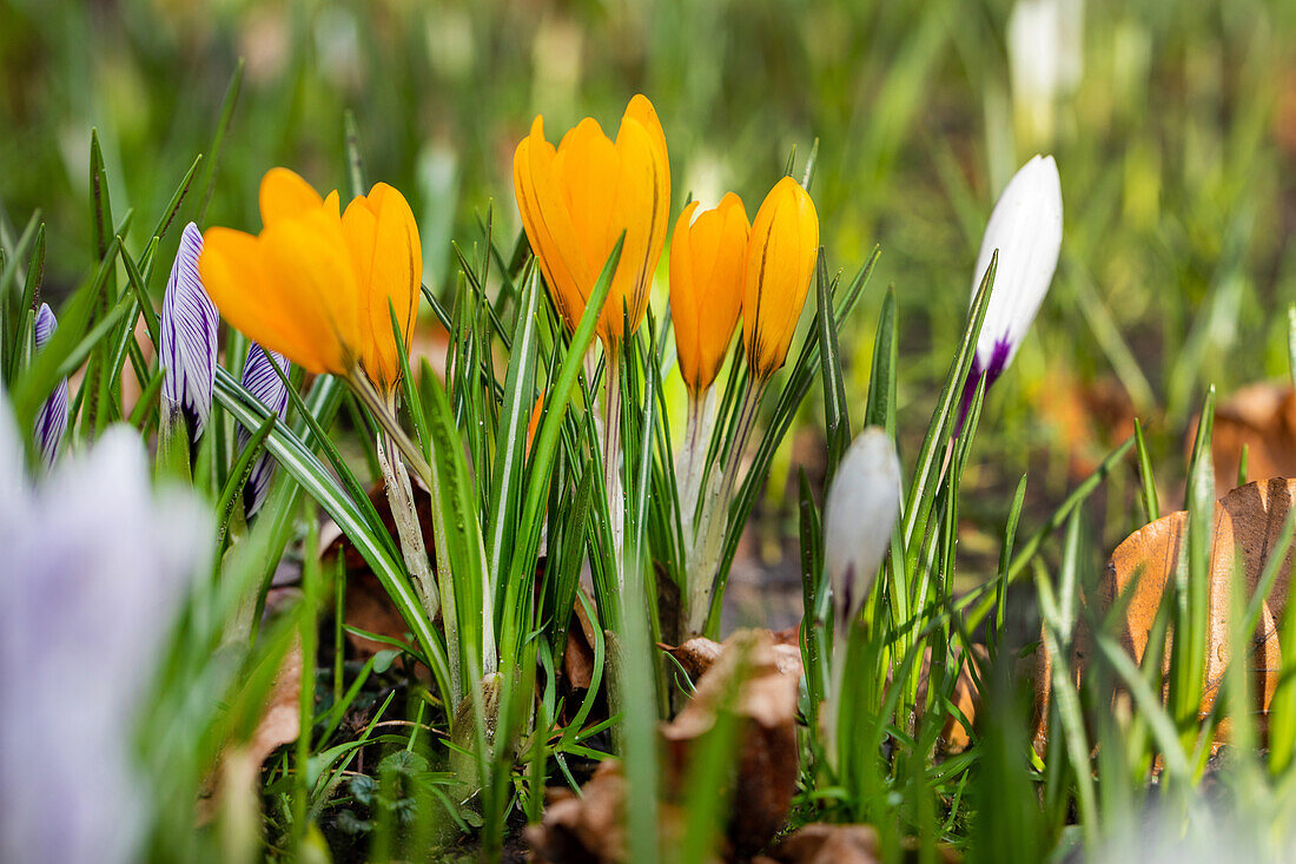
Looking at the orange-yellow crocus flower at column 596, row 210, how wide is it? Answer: Approximately 23 millimetres
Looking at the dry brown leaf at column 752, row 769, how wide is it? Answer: Approximately 31 millimetres
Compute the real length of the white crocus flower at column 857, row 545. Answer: Approximately 47 millimetres
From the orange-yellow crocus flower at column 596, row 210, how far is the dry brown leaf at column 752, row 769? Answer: Approximately 86 millimetres
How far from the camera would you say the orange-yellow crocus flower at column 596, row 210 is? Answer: Approximately 208 millimetres
